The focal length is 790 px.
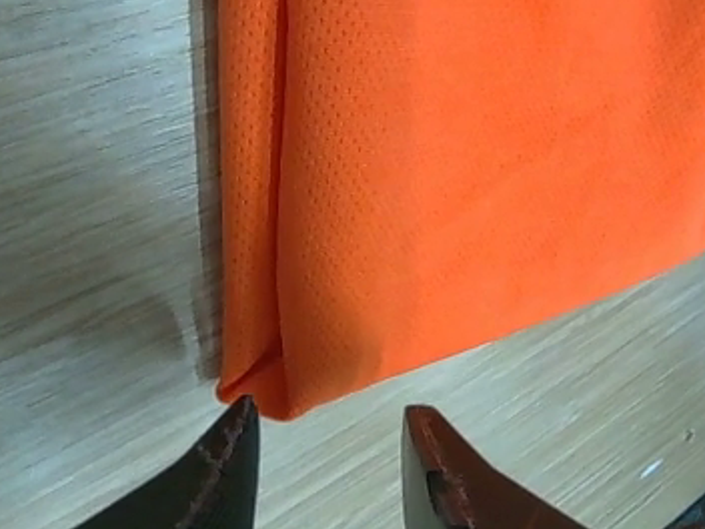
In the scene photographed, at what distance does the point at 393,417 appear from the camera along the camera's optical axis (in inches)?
8.19

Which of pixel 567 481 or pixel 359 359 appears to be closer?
pixel 359 359

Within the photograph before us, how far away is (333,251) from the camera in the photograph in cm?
13.8

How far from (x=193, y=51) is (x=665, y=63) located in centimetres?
10.8

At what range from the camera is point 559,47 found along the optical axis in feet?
0.505

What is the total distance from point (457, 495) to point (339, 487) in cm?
11.9

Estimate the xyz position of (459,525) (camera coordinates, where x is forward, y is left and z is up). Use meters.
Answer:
(0.085, -0.012, -0.029)

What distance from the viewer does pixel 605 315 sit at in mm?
260

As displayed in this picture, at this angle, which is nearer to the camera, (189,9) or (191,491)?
(191,491)

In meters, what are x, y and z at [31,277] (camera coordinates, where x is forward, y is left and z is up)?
(0.122, 0.050, -0.002)

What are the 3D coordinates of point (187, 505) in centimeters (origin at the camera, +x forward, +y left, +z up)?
(9.1, 1.9, -2.8)

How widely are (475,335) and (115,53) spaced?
0.097 metres

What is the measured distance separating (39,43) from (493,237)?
0.094 meters

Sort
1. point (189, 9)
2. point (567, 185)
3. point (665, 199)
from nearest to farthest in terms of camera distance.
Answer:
point (189, 9), point (567, 185), point (665, 199)

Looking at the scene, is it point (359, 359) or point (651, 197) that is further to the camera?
point (651, 197)

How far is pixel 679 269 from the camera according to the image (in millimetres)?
280

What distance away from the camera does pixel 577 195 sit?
0.578ft

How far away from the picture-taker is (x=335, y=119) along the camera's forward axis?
0.419ft

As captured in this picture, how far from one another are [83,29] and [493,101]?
0.074 meters

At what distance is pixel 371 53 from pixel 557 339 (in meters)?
0.147

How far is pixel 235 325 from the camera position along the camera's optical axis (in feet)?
0.481

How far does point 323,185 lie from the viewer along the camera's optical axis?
0.434ft

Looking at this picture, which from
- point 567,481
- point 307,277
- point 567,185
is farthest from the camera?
point 567,481
